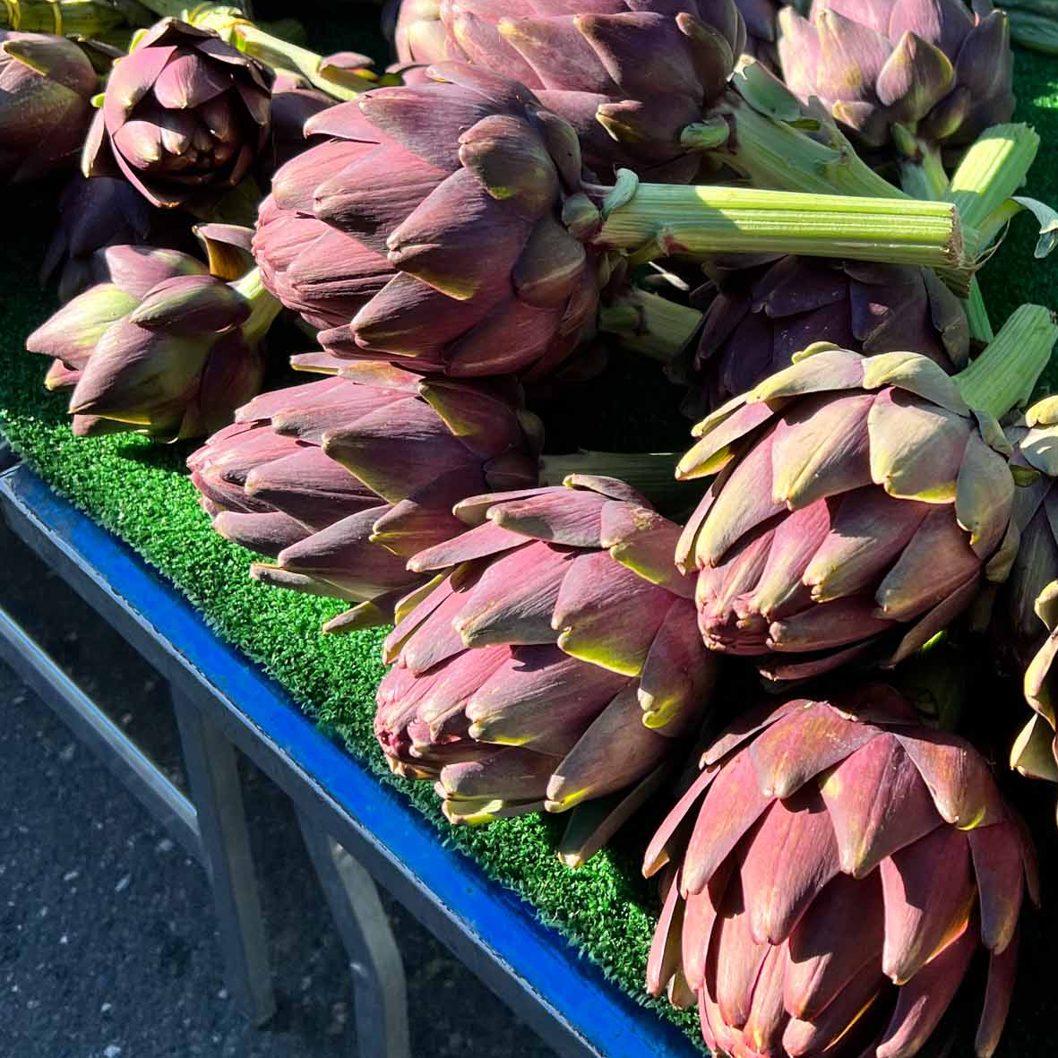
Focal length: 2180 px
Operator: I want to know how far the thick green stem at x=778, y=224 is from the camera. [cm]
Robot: 63.3
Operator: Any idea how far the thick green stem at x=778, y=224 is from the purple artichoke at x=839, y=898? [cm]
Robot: 19.5
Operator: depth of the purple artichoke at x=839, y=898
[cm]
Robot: 55.1
